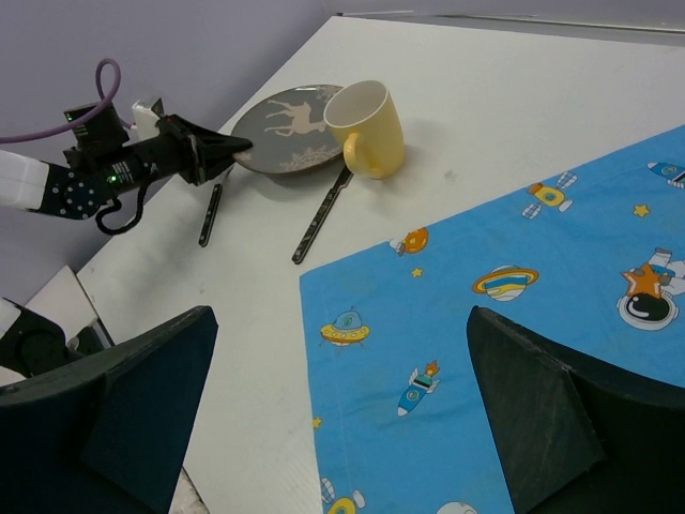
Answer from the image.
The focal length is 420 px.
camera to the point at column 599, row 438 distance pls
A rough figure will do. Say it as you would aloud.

Seven centimetres

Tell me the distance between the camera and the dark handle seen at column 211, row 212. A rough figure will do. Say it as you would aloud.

Sixty-five centimetres

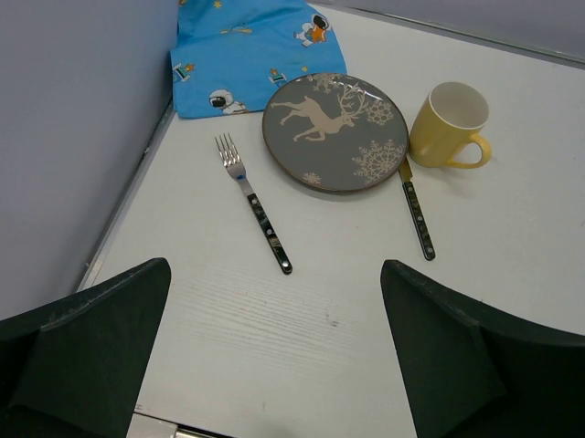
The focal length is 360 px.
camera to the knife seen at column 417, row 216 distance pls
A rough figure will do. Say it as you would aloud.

Forty-eight centimetres

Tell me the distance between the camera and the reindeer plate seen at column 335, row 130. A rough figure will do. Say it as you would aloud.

Fifty-three centimetres

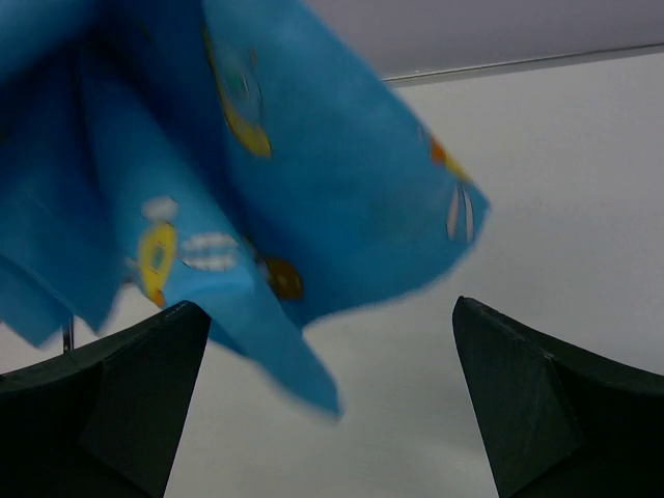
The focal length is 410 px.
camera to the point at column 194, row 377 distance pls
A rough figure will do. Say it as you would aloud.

Fourteen centimetres

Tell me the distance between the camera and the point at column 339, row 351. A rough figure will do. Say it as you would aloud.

Forty-six centimetres

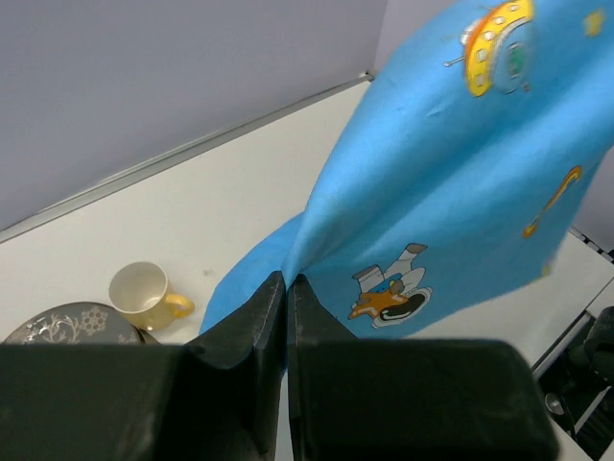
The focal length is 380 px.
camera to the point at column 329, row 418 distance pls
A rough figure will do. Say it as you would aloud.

Three centimetres

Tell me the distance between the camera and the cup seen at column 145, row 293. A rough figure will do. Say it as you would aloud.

Fifty-four centimetres

